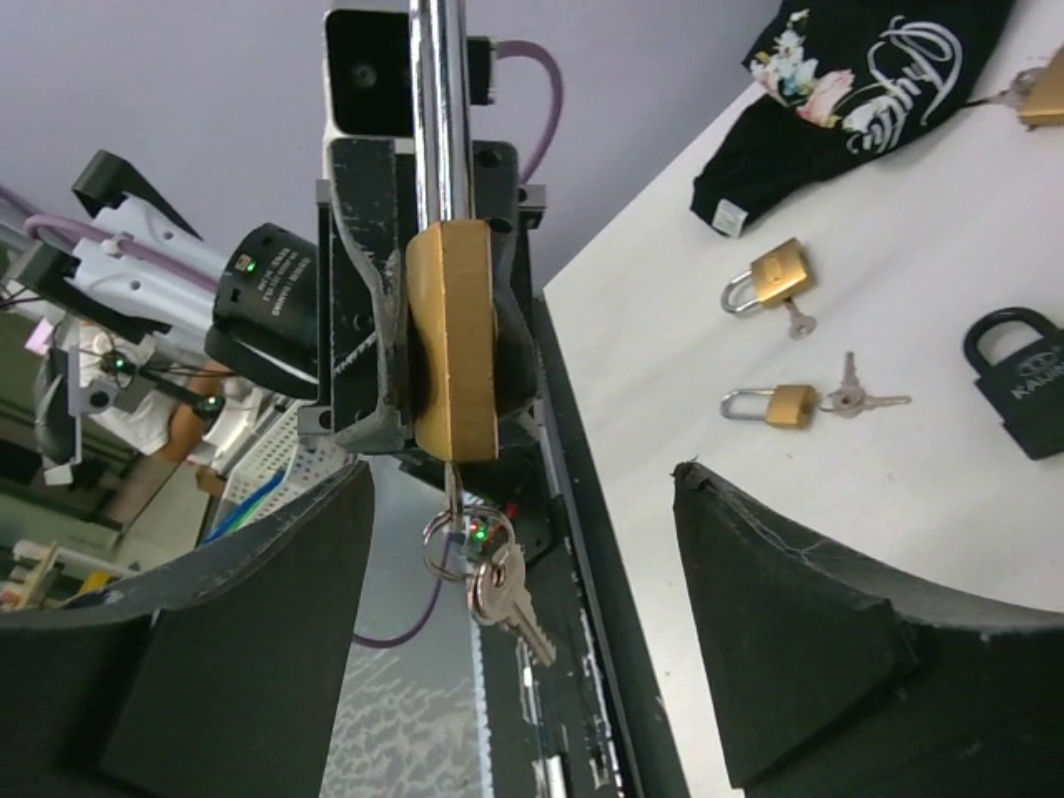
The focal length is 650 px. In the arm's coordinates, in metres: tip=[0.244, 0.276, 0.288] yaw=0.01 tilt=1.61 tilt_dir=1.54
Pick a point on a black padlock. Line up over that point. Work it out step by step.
Black padlock: at (1021, 386)
Spot straight below the gripper: (523, 474)
Offset right in the image ≈ 0.098 m
Offset up in the image ≈ 0.132 m
Image right, in the arm's axes = (cos(yaw), sin(yaw)) = (cos(0.01), sin(0.01)) = (1.000, 0.010)
Image up, in the arm's axes = (-sin(yaw), cos(yaw)) = (-0.010, 1.000)
Move = offset right · image right + offset up · image up = 0.098 · (1.000, 0.010) + 0.132 · (-0.010, 1.000) = (0.097, 0.133) m
Goal = tip + move = (0.244, 0.276) + (0.097, 0.133) = (0.341, 0.409) m
Distance to move = √(0.097² + 0.133²) = 0.165 m
Lined up already (within 0.02 m)? 0.165 ≥ 0.02, so no
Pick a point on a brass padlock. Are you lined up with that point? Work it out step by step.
Brass padlock: at (792, 403)
Spot straight below the gripper: (523, 474)
Offset right in the image ≈ -0.013 m (measured parallel to the ground, though from here the point appears right of the landing spot)
Offset up in the image ≈ 0.200 m
Image right, in the arm's axes = (cos(yaw), sin(yaw)) = (cos(0.01), sin(0.01)) = (1.000, 0.010)
Image up, in the arm's axes = (-sin(yaw), cos(yaw)) = (-0.010, 1.000)
Move = offset right · image right + offset up · image up = -0.013 · (1.000, 0.010) + 0.200 · (-0.010, 1.000) = (-0.015, 0.200) m
Goal = tip + move = (0.244, 0.276) + (-0.015, 0.200) = (0.229, 0.476) m
Distance to move = √((-0.015)² + 0.200²) = 0.201 m
Lined up (within 0.02 m)? 0.201 ≥ 0.02, so no
